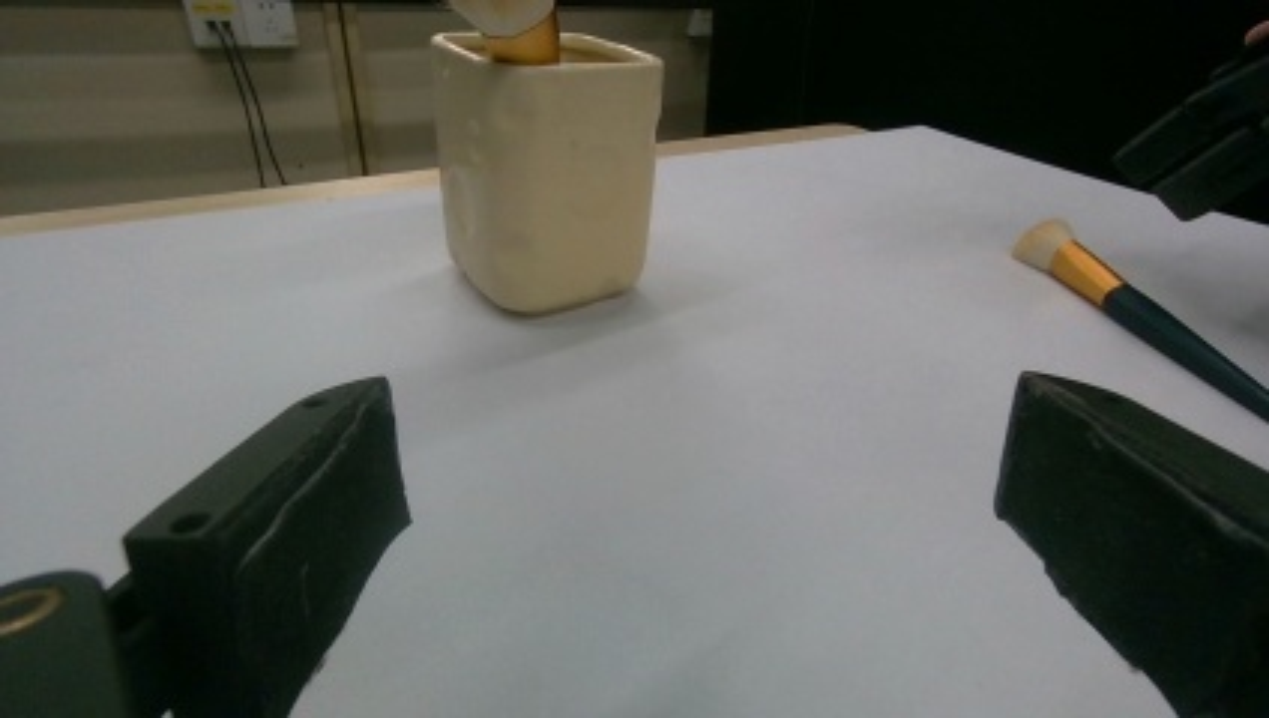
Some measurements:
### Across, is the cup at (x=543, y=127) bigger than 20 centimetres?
no

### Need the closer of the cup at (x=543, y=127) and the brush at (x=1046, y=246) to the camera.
the cup

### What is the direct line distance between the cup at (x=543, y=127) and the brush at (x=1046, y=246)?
312 millimetres

